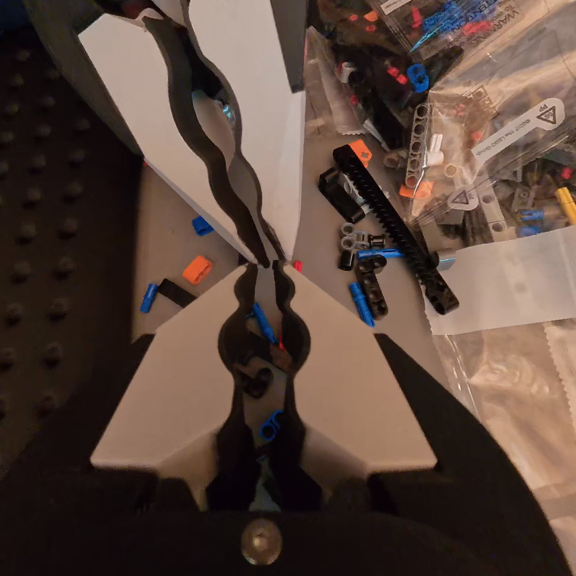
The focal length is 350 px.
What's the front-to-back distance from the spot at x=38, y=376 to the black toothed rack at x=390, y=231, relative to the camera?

0.035 metres

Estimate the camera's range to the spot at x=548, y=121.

0.168 metres

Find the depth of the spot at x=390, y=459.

0.065 metres

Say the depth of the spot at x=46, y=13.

0.111 metres

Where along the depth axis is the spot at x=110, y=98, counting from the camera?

0.122 metres

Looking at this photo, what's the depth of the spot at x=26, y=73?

0.212 metres

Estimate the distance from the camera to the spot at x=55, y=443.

0.062 metres

